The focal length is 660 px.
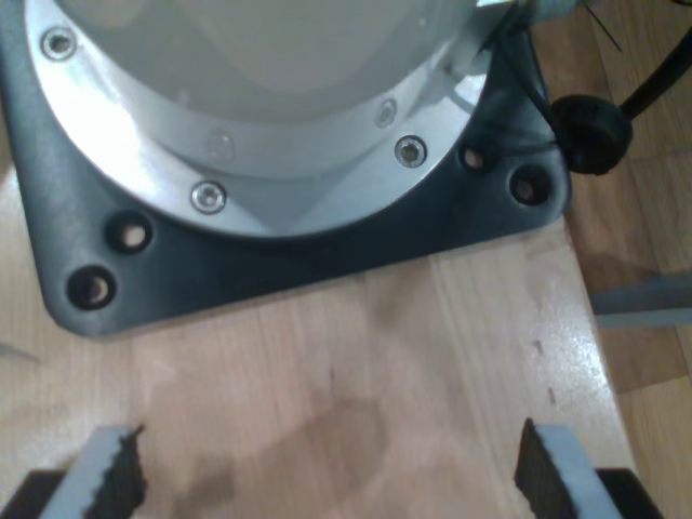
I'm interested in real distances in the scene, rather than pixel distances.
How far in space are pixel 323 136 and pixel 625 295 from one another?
0.994 m

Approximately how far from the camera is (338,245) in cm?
16.5

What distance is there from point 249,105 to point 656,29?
1.151 meters

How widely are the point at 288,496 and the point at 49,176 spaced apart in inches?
4.10

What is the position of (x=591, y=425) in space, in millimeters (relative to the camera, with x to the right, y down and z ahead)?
(69, 45, 188)

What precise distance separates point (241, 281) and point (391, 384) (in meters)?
0.050

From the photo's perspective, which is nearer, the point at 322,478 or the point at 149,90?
the point at 149,90

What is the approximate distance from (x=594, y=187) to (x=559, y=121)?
2.972ft

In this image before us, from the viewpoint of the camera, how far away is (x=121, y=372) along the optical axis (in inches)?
6.89

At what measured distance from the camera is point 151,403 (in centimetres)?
17.5

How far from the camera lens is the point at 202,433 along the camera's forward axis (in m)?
0.176

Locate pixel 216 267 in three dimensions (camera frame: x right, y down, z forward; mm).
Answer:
(-35, 1, 175)

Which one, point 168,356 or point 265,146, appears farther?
point 168,356

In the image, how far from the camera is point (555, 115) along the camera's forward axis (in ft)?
0.622

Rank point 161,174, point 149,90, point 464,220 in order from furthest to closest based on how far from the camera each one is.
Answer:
point 464,220 → point 161,174 → point 149,90

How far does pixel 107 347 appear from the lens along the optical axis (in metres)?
0.175

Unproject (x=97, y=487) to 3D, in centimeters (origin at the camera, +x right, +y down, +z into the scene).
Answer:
(-4.0, 3.6, 10.8)

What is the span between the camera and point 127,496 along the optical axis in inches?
4.72

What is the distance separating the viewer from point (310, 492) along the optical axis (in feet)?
0.581

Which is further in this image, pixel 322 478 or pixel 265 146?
pixel 322 478

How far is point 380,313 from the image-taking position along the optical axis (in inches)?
7.27

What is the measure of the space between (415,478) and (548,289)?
0.065m

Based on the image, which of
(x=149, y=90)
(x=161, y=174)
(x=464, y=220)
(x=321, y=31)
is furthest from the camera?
(x=464, y=220)
